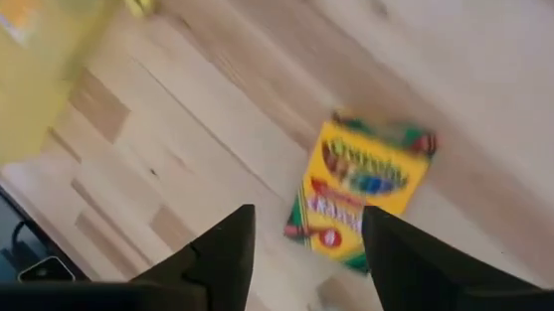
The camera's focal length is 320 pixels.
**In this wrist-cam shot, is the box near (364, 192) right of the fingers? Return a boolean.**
True

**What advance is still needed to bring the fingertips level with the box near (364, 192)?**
10.3 cm

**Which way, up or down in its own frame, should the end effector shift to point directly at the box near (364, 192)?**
Down

